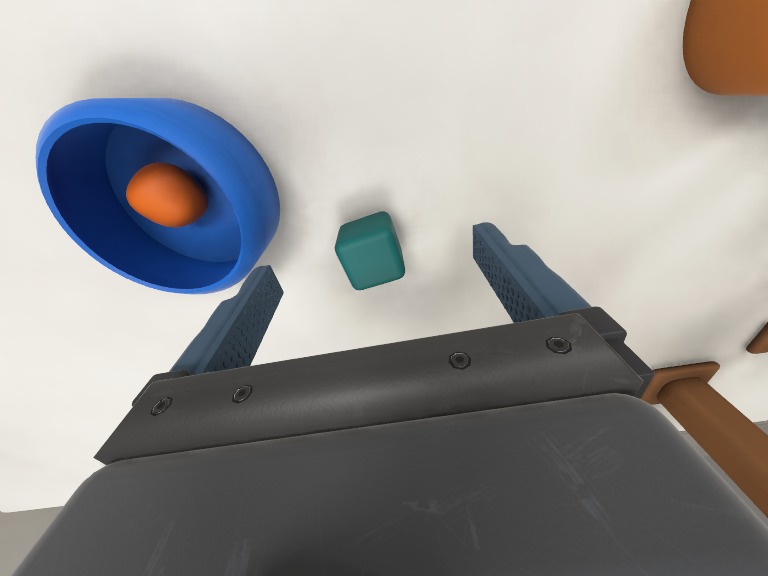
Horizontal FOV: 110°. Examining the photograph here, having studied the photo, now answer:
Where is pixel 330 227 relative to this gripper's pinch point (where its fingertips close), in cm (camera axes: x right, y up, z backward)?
(-3.4, 3.0, -5.3)

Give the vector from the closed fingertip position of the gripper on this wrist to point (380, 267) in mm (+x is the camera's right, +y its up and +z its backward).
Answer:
(4, -2, -28)

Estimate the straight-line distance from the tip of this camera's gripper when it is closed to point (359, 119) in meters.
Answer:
0.089

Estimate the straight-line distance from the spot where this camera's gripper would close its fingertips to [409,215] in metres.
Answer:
0.068

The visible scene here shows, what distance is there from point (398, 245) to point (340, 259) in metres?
0.042

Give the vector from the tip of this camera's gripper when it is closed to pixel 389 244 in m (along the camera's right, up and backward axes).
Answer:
(0.010, 0.012, -0.020)

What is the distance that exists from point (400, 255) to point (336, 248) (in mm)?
42

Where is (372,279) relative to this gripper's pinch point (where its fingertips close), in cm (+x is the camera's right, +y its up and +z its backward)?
(-0.1, -0.9, -3.4)

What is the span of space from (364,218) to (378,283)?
1.87 inches

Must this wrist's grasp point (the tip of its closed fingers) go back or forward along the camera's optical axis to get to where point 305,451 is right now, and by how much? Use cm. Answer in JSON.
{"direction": "back", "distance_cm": 10.3}

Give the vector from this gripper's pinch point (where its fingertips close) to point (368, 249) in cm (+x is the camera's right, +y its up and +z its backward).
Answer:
(-0.3, 0.9, -2.0)

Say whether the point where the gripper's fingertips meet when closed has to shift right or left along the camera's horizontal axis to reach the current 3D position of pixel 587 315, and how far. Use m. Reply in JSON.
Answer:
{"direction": "right", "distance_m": 0.064}

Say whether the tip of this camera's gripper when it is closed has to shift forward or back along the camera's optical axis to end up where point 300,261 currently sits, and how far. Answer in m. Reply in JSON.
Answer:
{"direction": "forward", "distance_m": 0.069}

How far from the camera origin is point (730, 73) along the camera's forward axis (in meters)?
0.140

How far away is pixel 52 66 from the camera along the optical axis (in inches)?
5.78

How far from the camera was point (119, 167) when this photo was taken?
0.171 meters

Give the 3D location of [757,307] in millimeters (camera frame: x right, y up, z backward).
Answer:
(368, -19, -268)

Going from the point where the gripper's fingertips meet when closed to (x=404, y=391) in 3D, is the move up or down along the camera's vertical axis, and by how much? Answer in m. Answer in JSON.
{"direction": "down", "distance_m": 0.036}

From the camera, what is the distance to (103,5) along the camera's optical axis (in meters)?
0.134

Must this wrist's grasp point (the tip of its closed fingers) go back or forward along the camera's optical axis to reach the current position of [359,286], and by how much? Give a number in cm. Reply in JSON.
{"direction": "forward", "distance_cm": 3.7}
